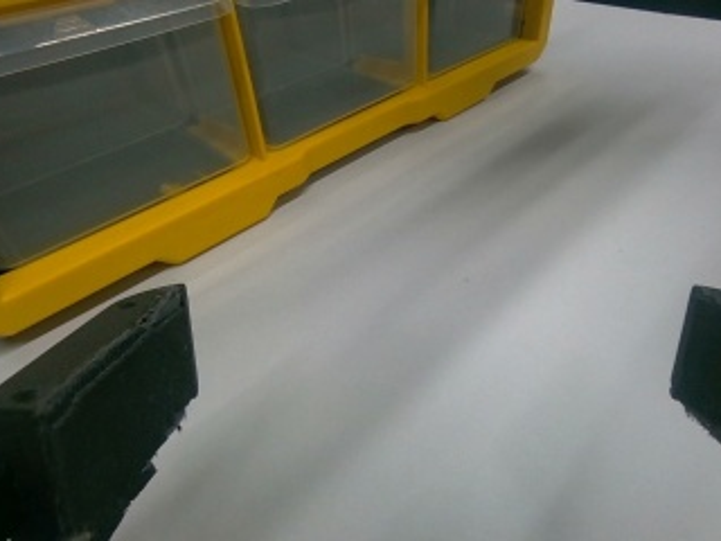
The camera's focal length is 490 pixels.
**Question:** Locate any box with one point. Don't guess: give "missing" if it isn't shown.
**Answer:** <172, 226>

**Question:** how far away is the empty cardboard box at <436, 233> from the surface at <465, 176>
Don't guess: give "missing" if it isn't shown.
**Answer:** missing

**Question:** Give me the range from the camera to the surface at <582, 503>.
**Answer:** Roughly 13.8 cm from the viewpoint.

